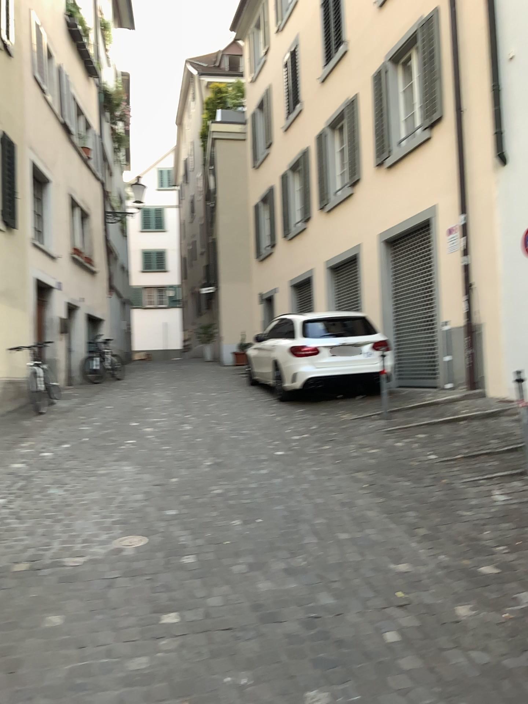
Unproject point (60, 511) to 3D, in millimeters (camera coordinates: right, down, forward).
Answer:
(-1391, 1098, 4004)

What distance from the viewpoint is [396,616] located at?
103 inches

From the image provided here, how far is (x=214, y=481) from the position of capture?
4.72 m

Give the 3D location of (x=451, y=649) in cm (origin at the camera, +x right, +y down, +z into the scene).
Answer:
(74, 120, 236)

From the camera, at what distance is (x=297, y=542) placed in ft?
11.4

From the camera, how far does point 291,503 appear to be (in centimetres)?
418

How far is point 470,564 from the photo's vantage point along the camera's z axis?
10.3 feet

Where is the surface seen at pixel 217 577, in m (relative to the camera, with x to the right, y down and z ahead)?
(-0.24, 1.16, 3.01)

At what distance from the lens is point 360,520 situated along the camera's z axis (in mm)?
3824

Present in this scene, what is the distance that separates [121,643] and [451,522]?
2220 millimetres

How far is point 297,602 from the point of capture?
274 cm

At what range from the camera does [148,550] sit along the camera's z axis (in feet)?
11.0

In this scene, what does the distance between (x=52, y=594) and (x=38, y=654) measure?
51cm

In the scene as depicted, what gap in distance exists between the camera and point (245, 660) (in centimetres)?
230
